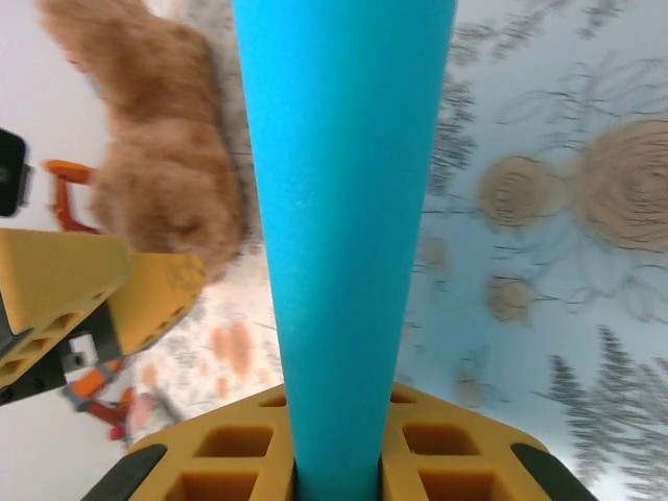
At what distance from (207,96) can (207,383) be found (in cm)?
26.1

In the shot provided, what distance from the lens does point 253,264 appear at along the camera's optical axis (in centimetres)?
31.5

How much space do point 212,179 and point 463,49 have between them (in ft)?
0.56

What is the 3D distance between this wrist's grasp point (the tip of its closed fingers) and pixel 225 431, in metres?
0.03

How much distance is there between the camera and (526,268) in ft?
0.49

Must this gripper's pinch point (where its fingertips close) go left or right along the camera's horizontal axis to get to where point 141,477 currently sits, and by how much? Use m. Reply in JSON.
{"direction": "left", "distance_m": 0.027}

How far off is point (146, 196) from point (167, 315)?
0.291 ft

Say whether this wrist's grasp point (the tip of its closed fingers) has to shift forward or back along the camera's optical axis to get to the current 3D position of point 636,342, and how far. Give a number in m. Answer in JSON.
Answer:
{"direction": "forward", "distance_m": 0.029}

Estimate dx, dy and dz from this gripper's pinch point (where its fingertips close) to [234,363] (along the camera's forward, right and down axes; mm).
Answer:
(251, -85, 62)

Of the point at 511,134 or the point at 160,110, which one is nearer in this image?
the point at 511,134

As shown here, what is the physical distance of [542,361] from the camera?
0.14m

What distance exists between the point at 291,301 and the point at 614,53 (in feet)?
0.45

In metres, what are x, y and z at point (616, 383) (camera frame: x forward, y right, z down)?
(0.127, 0.088, 0.042)

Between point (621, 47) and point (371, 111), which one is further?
point (621, 47)

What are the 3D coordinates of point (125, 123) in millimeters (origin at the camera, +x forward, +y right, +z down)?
(292, -150, -90)

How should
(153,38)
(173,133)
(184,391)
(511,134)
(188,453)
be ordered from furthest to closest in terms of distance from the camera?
(184,391), (153,38), (173,133), (511,134), (188,453)

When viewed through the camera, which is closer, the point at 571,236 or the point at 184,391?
the point at 571,236

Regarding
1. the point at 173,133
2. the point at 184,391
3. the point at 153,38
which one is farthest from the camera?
the point at 184,391

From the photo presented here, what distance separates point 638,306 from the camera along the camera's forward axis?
0.12 meters

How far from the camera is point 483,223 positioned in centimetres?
16.2

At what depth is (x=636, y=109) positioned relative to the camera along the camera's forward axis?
12.2 centimetres

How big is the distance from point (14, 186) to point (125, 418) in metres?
0.60

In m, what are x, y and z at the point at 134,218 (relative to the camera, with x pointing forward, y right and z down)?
(0.269, -0.132, -0.020)

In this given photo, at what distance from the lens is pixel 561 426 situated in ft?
0.46

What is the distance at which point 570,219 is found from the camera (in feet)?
0.45

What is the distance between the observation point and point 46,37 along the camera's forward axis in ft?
1.97

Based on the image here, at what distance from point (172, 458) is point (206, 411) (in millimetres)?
375
